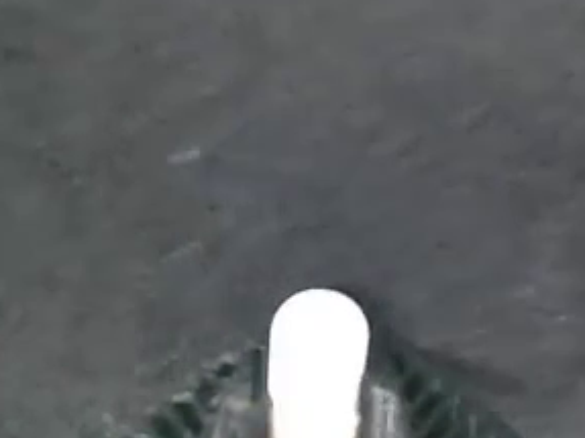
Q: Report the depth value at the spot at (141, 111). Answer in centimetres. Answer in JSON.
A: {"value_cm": 10.8}
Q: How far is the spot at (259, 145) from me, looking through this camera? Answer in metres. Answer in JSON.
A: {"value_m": 0.108}
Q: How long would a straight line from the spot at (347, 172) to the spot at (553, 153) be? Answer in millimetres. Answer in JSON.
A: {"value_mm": 24}
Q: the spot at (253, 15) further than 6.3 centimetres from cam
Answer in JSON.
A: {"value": true}
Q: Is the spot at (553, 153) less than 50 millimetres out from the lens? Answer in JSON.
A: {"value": false}
